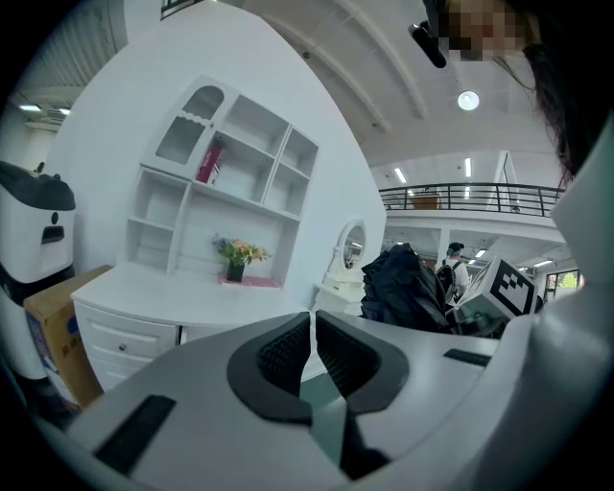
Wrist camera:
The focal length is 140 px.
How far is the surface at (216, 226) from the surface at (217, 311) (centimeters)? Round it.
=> I get 60 cm.
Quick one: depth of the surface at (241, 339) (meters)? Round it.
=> Around 0.07 m.
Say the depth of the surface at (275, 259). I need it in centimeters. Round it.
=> It's roughly 115 cm from the lens.
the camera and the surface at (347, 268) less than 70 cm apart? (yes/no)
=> no
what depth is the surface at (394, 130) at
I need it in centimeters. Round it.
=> The depth is 380 cm.
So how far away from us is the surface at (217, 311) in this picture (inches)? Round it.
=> It's 19 in away.
